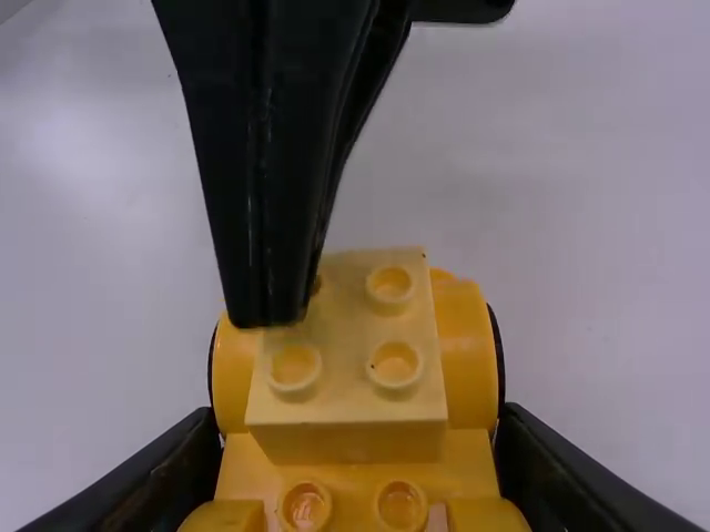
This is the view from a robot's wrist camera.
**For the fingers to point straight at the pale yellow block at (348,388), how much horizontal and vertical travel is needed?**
Move 0cm left and 2cm up.

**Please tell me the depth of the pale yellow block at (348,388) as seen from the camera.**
It's about 7cm away.

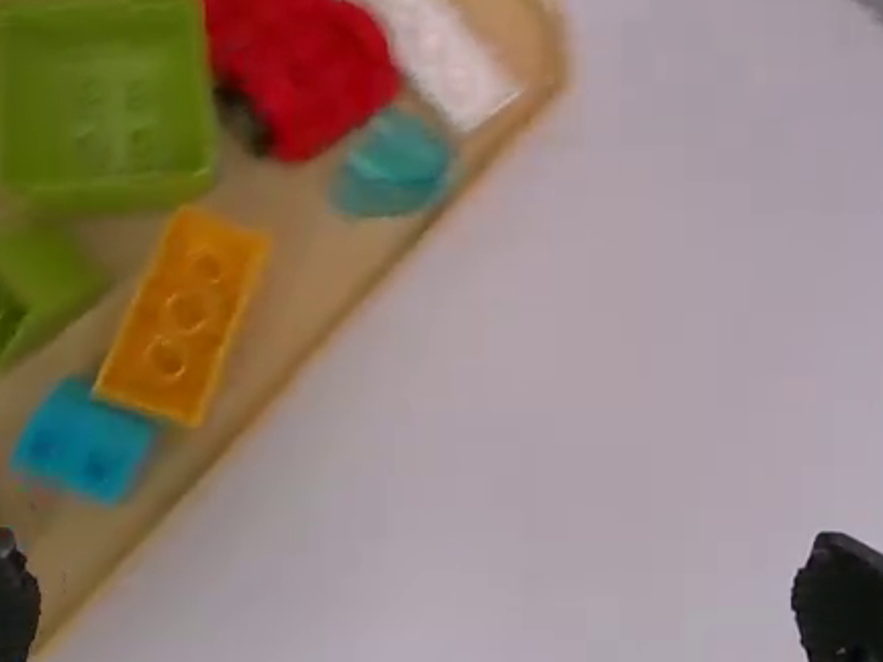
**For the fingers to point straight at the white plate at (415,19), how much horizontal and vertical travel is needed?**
Move 0cm right and 3cm up.

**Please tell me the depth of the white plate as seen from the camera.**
It's about 30cm away.

